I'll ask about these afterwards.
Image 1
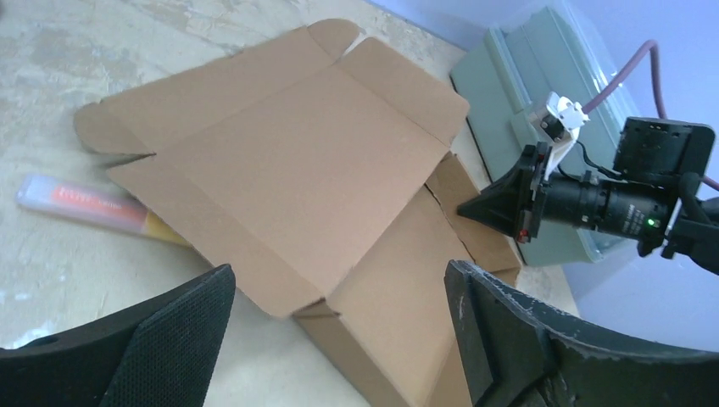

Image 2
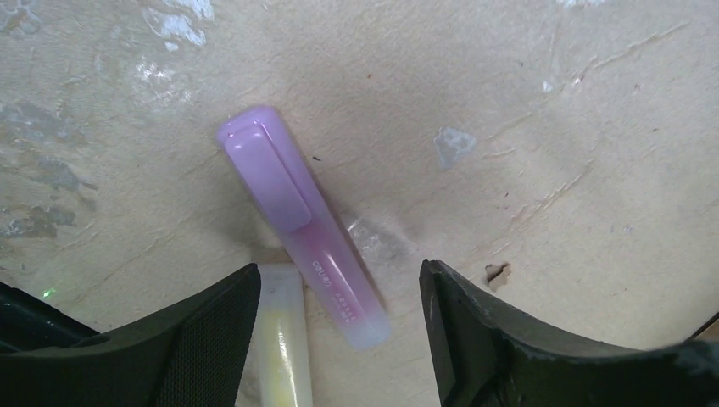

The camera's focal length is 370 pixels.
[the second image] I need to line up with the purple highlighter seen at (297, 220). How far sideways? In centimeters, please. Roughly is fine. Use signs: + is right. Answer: -2
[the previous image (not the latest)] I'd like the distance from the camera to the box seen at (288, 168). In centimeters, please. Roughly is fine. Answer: 33
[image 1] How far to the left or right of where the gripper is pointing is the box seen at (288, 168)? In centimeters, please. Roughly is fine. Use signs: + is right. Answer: -6
